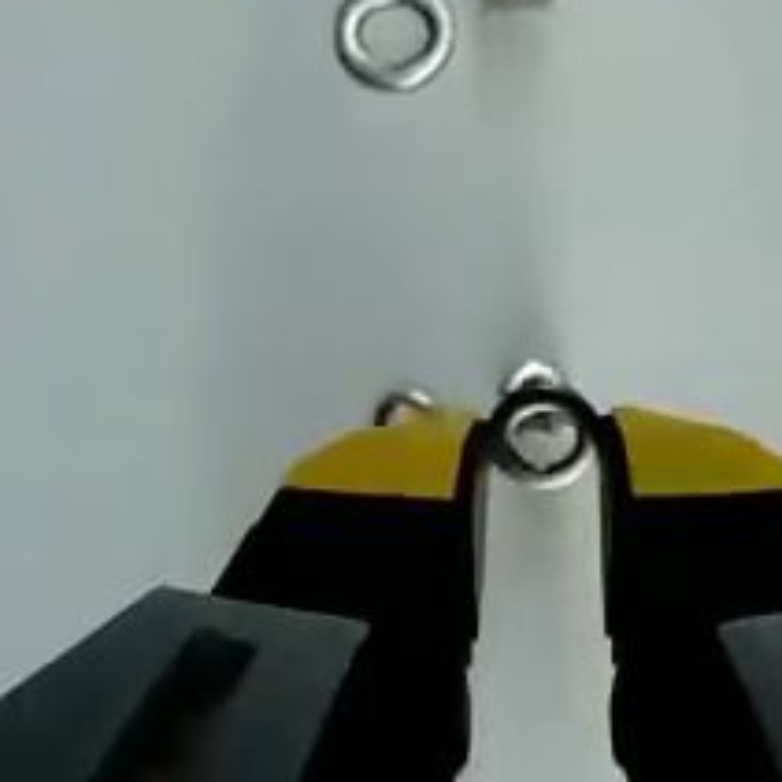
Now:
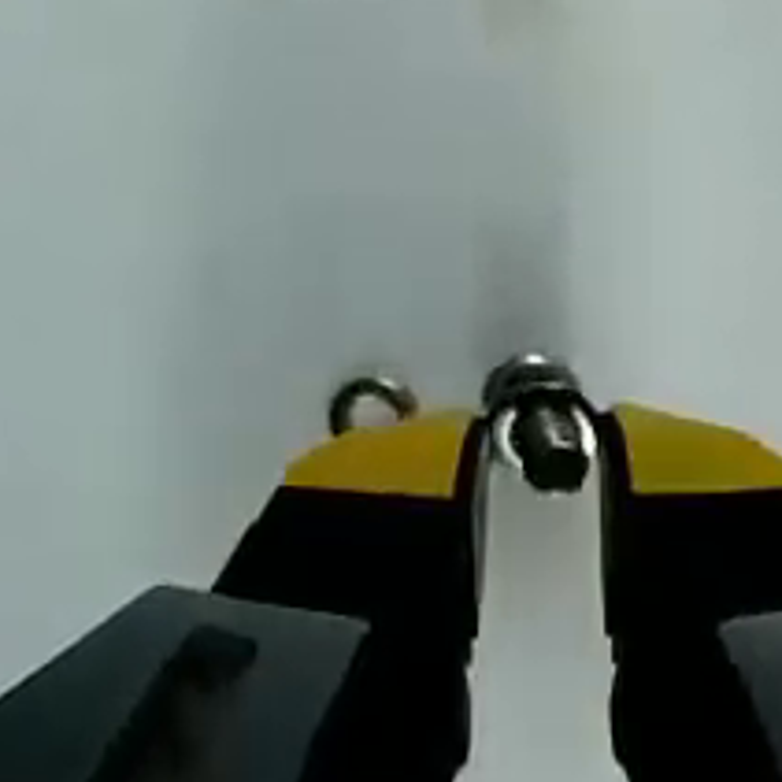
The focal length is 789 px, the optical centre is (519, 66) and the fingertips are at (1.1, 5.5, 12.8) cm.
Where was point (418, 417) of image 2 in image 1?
[433, 424]
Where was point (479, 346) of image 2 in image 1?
[491, 373]
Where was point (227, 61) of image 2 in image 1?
[273, 150]
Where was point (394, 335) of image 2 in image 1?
[416, 363]
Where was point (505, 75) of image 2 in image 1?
[501, 156]
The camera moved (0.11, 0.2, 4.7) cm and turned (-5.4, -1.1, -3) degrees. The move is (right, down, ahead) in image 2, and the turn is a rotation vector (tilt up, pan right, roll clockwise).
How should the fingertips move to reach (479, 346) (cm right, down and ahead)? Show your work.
Same point in image 1: (491, 373)
Lens distortion: too large to triangulate
Depth by eye ~ 16.1 cm
Right of the camera ~ -0.8 cm
Down from the camera ~ 6.0 cm
From the fingertips = (right, down, depth) - fingertips = (-0.8, 6.0, 16.1) - (1.1, 5.5, 12.8) = (-1.9, 0.5, 3.3) cm
Would the fingertips close on that exact spot? no
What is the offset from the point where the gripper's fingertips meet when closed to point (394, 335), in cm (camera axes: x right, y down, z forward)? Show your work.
Same point in image 1: (416, 363)
Lens distortion: too large to triangulate
Depth by eye ~ 16.1 cm
Right of the camera ~ -2.7 cm
Down from the camera ~ 5.8 cm
From the fingertips = (right, down, depth) - fingertips = (-2.7, 5.8, 16.1) - (1.1, 5.5, 12.8) = (-3.8, 0.3, 3.3) cm
Would the fingertips close on that exact spot? no
